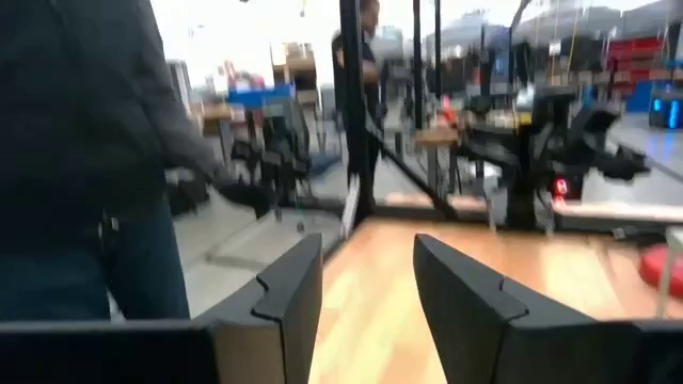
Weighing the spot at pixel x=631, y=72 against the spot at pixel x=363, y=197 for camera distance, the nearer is the spot at pixel x=363, y=197.
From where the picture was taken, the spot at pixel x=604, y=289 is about 0.5m away.
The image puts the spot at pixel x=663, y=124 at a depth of 5.0m.
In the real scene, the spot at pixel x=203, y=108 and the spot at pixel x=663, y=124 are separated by 6.4m, point to point.
